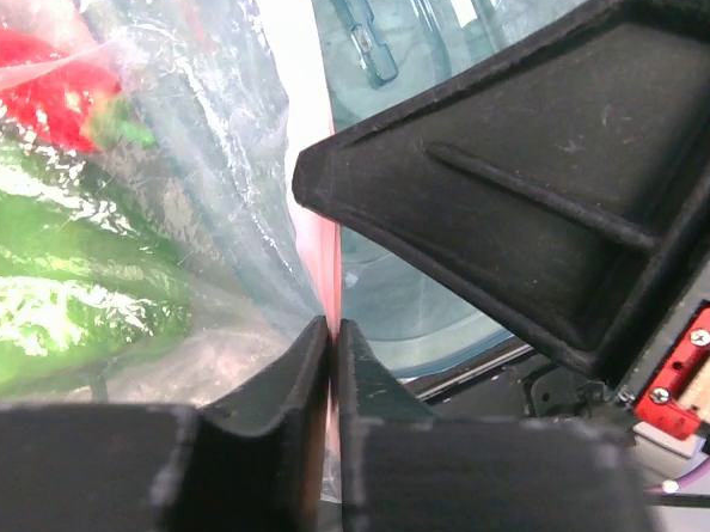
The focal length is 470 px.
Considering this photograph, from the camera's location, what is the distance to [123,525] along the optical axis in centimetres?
2.8

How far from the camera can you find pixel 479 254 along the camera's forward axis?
9.5 cm

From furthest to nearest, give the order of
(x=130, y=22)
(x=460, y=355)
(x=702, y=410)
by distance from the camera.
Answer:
(x=460, y=355) > (x=130, y=22) > (x=702, y=410)

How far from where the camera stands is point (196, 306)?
244 mm

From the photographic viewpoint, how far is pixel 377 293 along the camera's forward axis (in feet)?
0.905

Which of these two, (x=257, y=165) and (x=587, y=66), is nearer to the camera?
(x=587, y=66)

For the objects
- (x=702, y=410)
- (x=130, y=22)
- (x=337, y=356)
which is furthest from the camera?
(x=130, y=22)

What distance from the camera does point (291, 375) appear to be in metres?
0.096

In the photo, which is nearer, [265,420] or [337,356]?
[265,420]

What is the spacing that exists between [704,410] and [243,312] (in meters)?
0.218

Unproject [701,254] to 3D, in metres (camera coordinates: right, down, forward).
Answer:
(0.049, -0.002, 0.066)

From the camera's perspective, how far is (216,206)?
0.796 ft

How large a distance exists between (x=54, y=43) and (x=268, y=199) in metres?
0.118

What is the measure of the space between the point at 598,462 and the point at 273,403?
2.34 inches

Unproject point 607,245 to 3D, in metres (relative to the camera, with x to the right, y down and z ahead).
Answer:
(0.045, -0.004, 0.083)

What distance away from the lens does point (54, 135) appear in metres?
0.209

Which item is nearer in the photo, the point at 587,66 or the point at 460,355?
the point at 587,66

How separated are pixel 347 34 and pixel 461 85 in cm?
19.6

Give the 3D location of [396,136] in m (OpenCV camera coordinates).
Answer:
(0.009, -0.028, 0.101)

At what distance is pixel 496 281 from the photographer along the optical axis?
0.093 m

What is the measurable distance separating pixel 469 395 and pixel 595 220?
239mm

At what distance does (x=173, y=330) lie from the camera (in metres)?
0.238
